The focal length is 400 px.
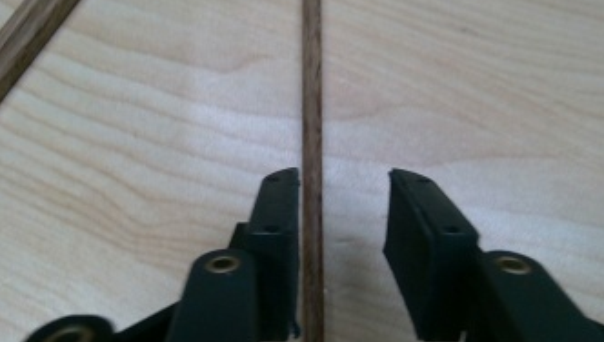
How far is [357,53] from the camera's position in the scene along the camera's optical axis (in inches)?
5.98

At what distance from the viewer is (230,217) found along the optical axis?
128 millimetres

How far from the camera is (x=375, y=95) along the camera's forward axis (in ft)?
0.476

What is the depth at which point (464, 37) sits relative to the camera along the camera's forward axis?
0.155 metres

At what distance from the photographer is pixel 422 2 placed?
161mm

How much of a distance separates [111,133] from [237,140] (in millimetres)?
44

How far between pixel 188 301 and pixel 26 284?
92 mm

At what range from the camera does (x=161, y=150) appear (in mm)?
137

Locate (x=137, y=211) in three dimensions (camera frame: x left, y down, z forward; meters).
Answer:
(0.053, 0.013, 0.129)

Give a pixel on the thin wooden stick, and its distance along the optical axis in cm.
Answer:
(312, 80), 14.7 cm

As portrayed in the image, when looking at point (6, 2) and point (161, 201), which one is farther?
point (6, 2)

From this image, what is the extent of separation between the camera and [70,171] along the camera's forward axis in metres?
0.135

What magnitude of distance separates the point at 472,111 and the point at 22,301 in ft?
0.524

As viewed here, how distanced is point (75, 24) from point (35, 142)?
0.051 meters

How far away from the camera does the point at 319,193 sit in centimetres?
13.1

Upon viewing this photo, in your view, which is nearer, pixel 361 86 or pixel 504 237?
pixel 504 237

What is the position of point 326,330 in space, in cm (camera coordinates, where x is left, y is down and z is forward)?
(-0.7, 4.7, 11.5)

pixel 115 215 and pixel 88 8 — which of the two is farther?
pixel 88 8
